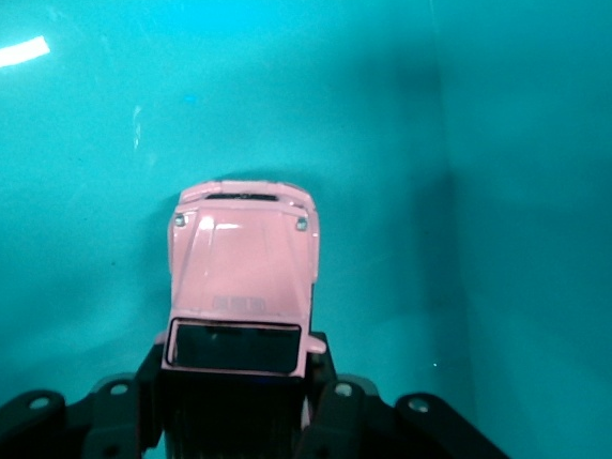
the turquoise bin vs the pink jeep toy nearer camera - the pink jeep toy
width of the pink jeep toy - 0.047 metres
Euclidean the pink jeep toy near <242, 236>–the turquoise bin near <425, 85> - 0.094 metres
